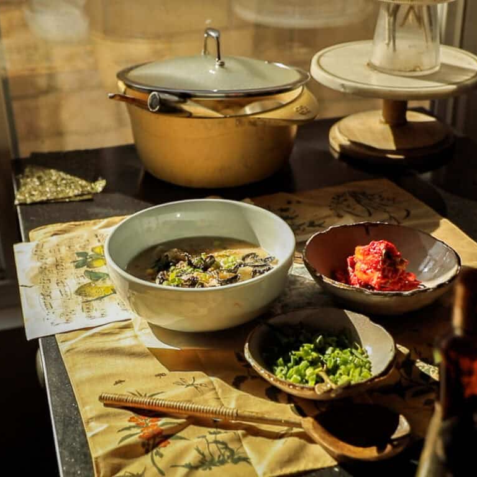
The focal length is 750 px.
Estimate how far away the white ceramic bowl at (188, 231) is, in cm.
90.0
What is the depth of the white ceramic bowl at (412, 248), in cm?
95.6
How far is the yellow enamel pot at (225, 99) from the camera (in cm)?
119.1
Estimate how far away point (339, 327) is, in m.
0.806
